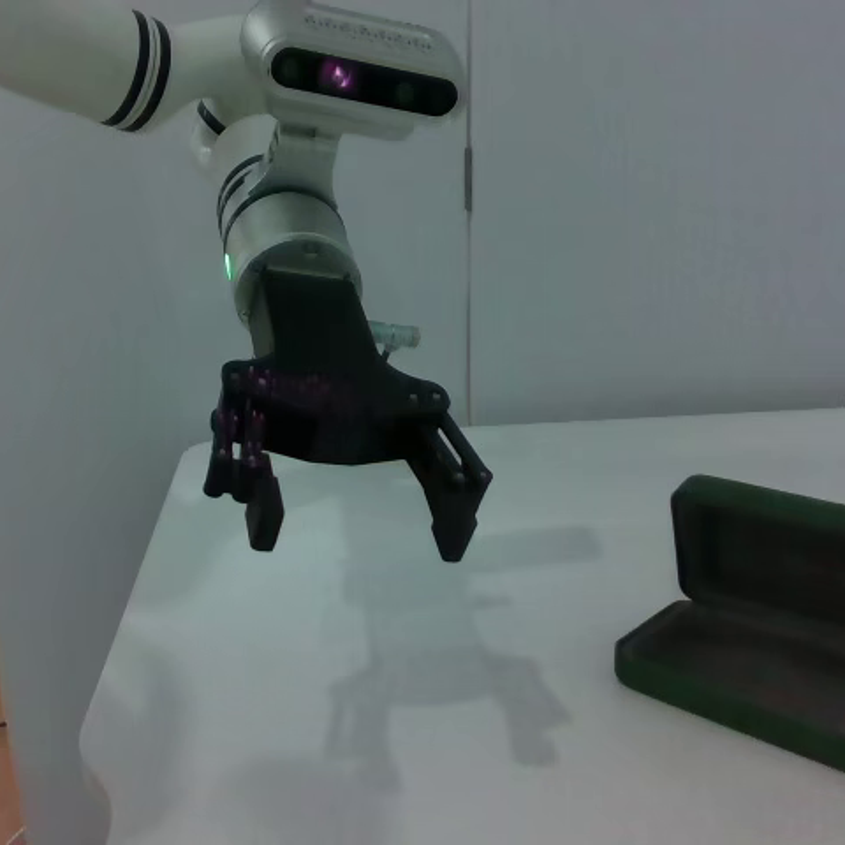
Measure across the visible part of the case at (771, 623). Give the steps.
Real size ≈ 10.7 cm
Endpoints: (733, 727), (819, 499)
Apparent size = √((819 − 733)² + (727 − 499)²) = 244 px
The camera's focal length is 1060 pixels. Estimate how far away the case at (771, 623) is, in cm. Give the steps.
Depth = focal length × real size ÷ apparent size = 1060 × 10.7 ÷ 244 = 46.5 cm
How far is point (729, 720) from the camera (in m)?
0.430
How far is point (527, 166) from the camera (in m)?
0.716
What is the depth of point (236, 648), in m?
0.489
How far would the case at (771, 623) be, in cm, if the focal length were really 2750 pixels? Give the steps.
Depth = focal length × real size ÷ apparent size = 2750 × 10.7 ÷ 244 = 120.6 cm
